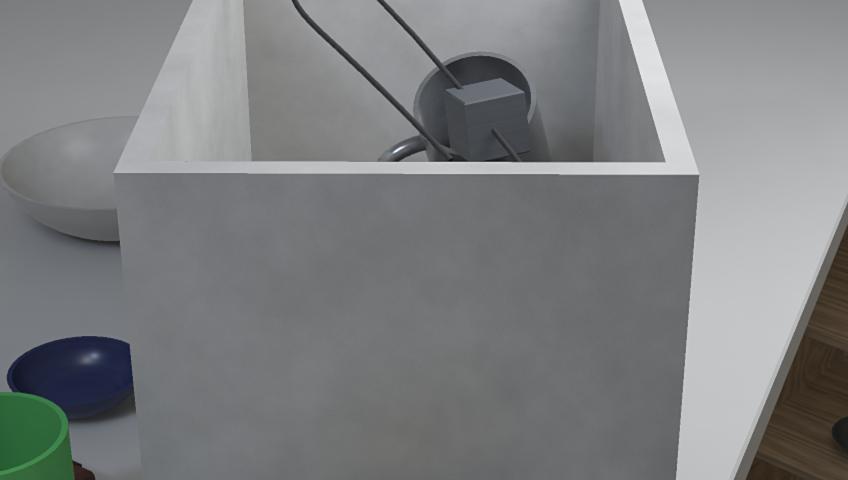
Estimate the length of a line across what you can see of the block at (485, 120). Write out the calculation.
Real size ≈ 4.7 cm
Opposite edges: (447, 125), (526, 115)
Size in the image = √((526 − 447)² + (125 − 115)²) = 80 px
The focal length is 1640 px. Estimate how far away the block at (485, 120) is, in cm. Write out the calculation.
Distance from the camera = focal length × real size / size in the image = 1640 × 4.7 / 80 = 96.3 cm
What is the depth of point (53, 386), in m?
0.982
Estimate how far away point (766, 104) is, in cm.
140.0
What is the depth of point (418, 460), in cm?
79.5
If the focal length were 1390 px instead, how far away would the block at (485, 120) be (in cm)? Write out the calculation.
Distance from the camera = focal length × real size / size in the image = 1390 × 4.7 / 80 = 81.7 cm
